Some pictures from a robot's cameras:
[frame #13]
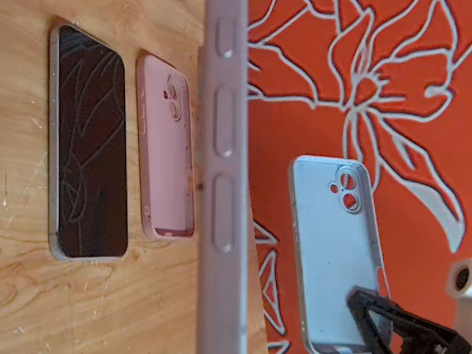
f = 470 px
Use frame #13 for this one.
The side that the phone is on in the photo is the left.
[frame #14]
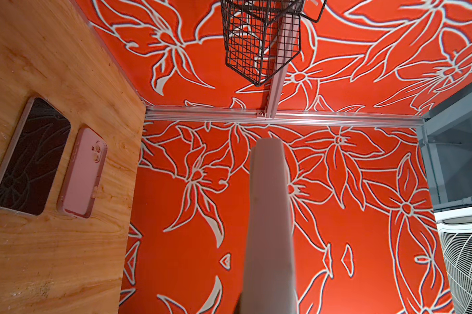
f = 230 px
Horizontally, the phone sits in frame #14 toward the left.
